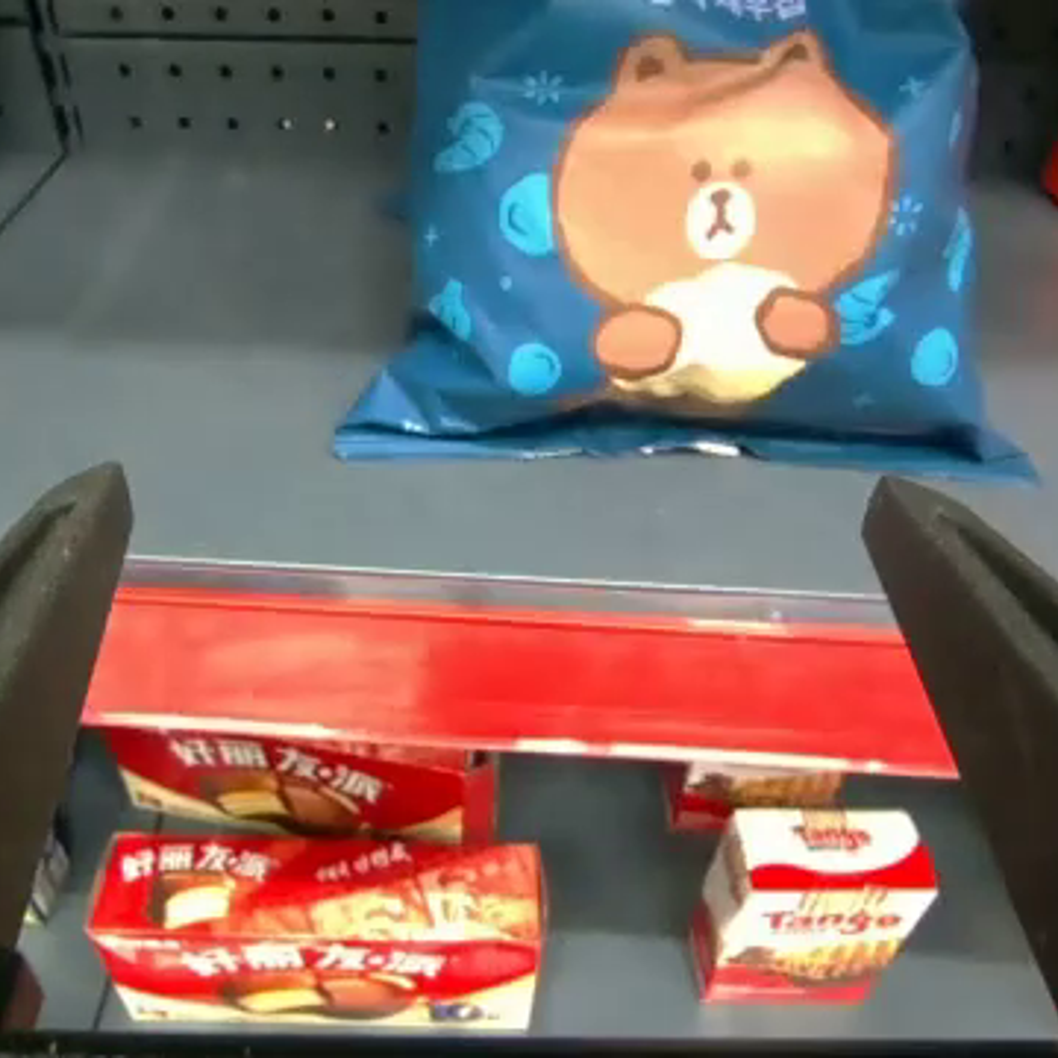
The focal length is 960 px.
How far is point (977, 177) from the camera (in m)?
0.46
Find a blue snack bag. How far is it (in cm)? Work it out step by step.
Location: (680, 239)
Opposite edges: (410, 223), (971, 240)
Size in the image = √((971 − 410)² + (240 − 223)²) = 561 px
Real size ≈ 16.0 cm
Distance = focal length × real size / size in the image = 960 × 16.0 / 561 = 27.4 cm
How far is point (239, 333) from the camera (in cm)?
35.4
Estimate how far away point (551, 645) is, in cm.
25.7
